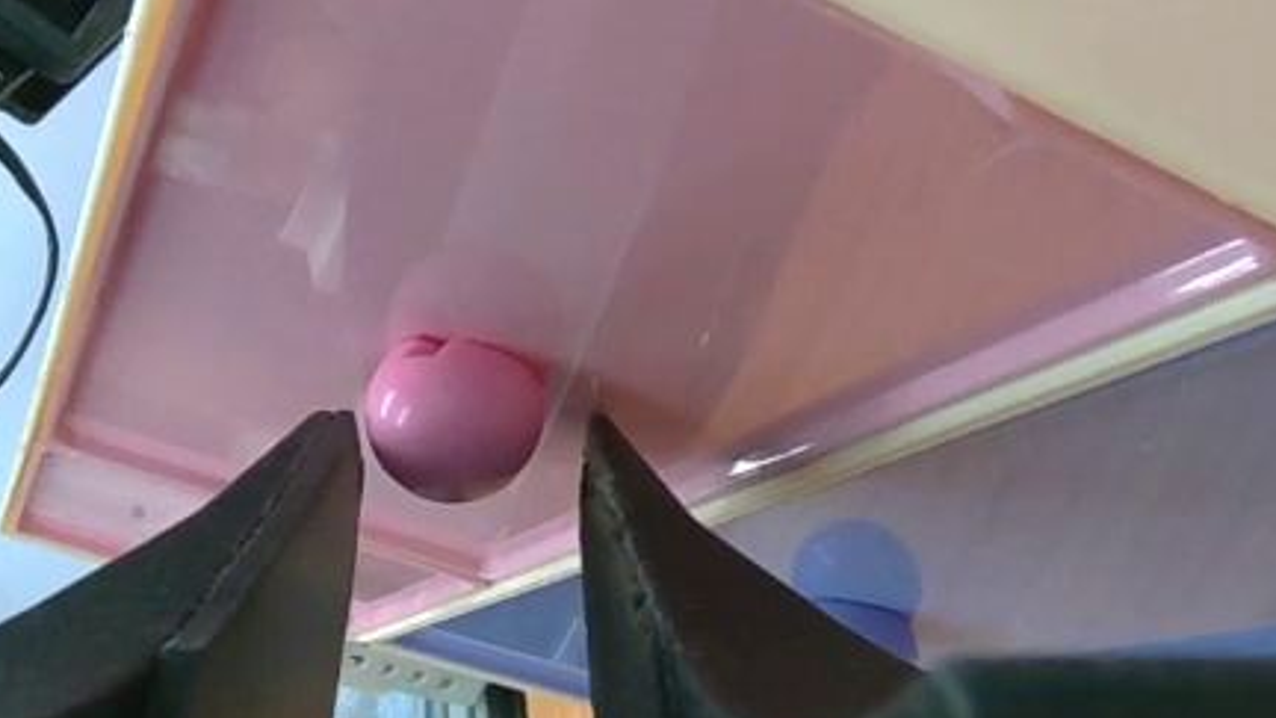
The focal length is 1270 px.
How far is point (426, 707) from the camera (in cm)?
69.2
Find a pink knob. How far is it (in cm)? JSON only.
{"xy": [453, 400], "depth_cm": 13.7}
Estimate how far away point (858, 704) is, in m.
0.068
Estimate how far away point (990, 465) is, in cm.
14.1
